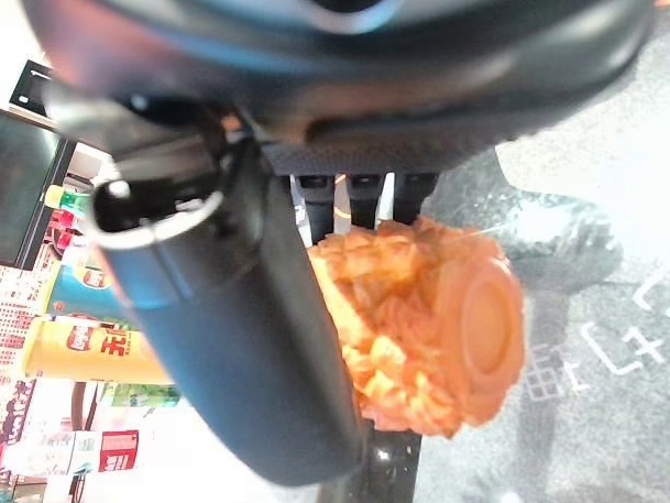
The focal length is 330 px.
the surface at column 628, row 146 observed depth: 162 mm
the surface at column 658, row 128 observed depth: 154 mm
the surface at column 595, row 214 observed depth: 164 mm
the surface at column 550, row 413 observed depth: 155 mm
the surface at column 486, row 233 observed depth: 210 mm
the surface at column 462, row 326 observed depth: 110 mm
